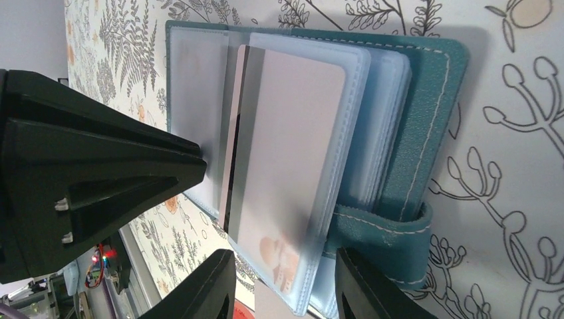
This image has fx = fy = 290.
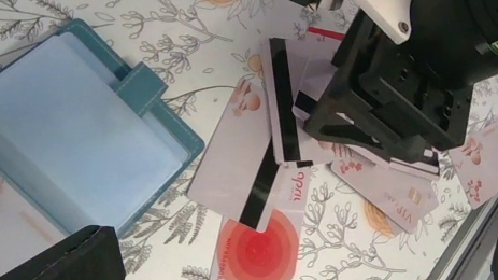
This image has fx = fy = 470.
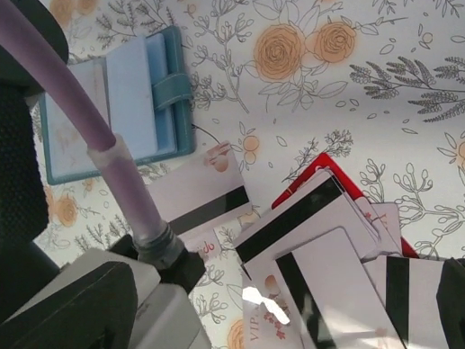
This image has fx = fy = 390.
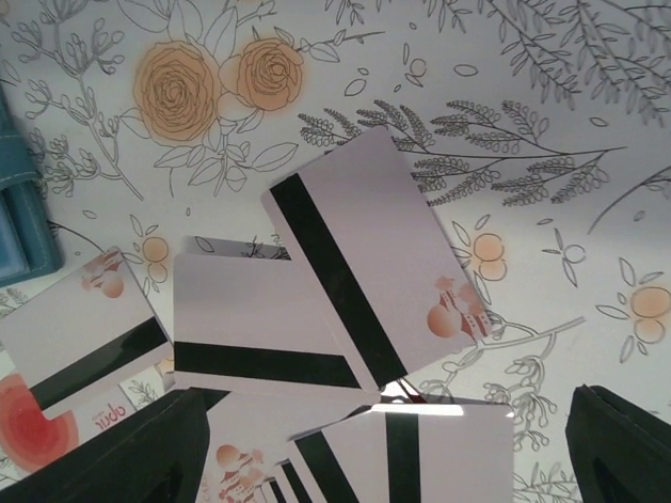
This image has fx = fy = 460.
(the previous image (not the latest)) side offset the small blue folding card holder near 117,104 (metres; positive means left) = 0.14
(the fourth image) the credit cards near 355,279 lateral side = left
